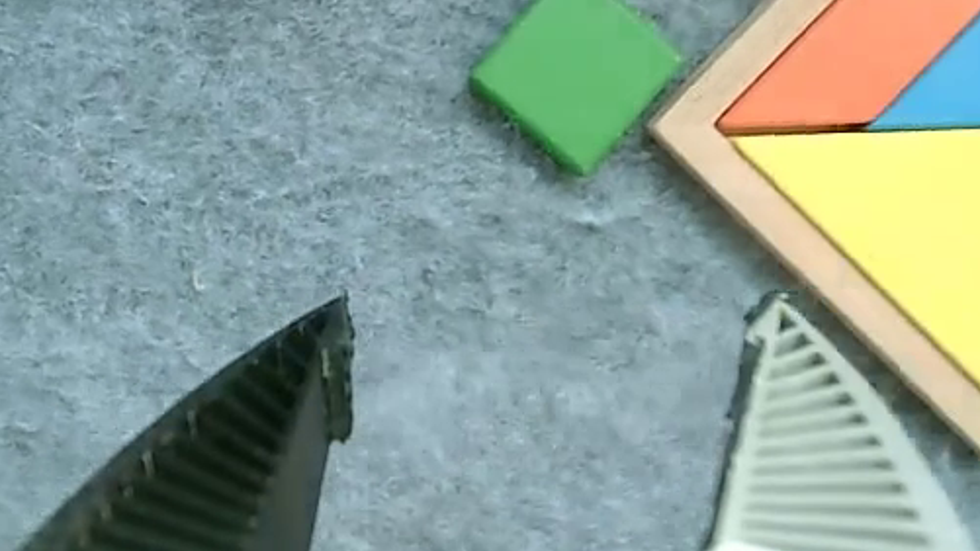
Input: distance camera the grey tabletop at (69, 20)
[A] 8.2 inches
[B] 13.1 inches
Output: A
Input: Does the green square at (576, 65) measure less than 0.9 inches from side to side?
[A] Yes
[B] No
Output: B
Input: How far off is the green square at (576, 65) from whoever took this picture?
[A] 5.6 inches
[B] 11.0 inches
[C] 7.8 inches
Output: C
